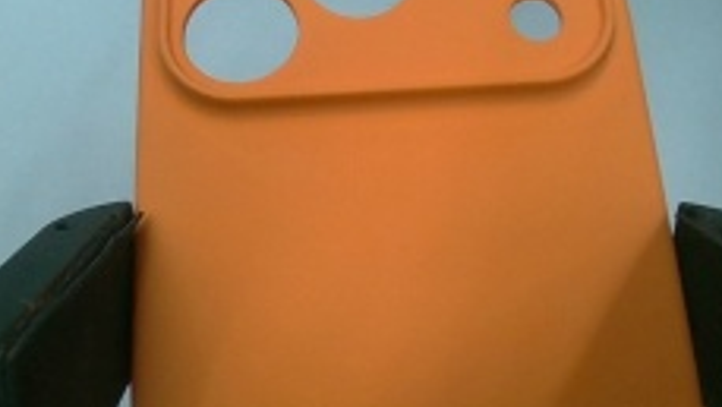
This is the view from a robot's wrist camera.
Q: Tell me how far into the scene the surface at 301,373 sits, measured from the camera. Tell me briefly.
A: Somewhere near 80 millimeters.
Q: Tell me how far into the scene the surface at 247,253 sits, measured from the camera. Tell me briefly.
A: Somewhere near 84 millimeters.
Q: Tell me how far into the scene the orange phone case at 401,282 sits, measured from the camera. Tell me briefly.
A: Somewhere near 84 millimeters.
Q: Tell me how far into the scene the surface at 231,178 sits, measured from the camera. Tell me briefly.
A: Somewhere near 87 millimeters.
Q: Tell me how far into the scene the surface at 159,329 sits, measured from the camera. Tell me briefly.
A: Somewhere near 82 millimeters.
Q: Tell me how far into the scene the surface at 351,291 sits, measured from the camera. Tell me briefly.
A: Somewhere near 83 millimeters.
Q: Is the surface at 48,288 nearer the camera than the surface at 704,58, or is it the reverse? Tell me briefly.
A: I'd say the surface at 48,288.
